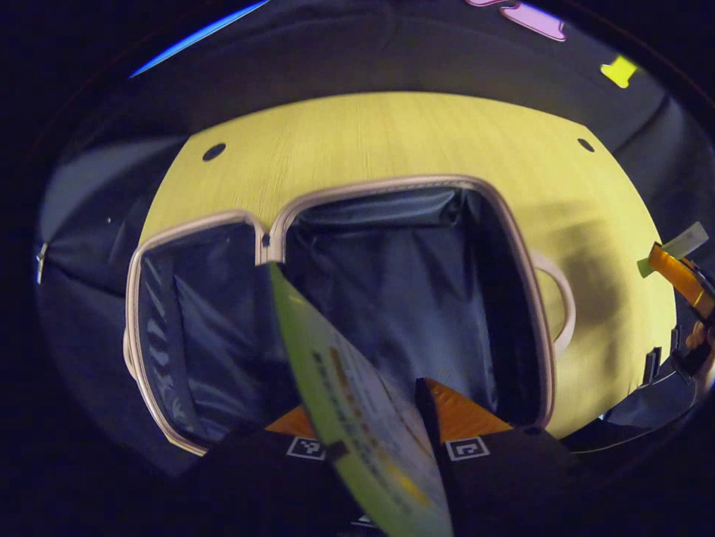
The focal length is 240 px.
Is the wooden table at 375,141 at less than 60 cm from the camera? Yes
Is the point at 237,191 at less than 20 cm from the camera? No
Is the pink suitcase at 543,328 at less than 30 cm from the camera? Yes
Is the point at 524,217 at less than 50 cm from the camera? Yes
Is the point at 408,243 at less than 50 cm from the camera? Yes
